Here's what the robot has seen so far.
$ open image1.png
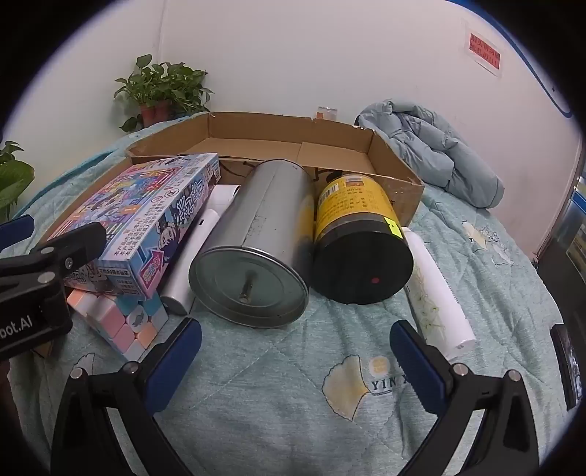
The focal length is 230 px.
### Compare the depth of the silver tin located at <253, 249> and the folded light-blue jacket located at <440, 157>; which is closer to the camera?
the silver tin

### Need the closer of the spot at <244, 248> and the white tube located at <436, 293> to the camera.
the spot at <244, 248>

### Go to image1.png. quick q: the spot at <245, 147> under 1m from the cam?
yes

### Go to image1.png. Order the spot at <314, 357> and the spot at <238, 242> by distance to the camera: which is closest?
the spot at <238, 242>

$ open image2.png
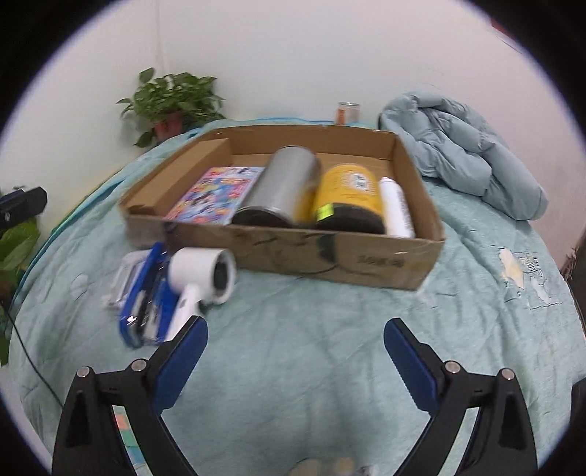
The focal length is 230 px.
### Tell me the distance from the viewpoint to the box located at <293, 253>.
0.223m

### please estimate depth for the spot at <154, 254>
0.238m

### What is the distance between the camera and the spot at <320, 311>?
0.219m

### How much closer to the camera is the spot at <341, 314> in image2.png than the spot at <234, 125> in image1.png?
0.275m

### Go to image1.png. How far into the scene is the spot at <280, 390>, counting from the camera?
0.136m

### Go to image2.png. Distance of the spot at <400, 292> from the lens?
0.226m

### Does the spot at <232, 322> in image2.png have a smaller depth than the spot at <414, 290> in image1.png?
no

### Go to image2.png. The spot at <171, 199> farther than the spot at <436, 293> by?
0.088m

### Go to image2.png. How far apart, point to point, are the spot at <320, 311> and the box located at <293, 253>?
0.065m

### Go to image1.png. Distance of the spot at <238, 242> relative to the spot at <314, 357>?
0.103m

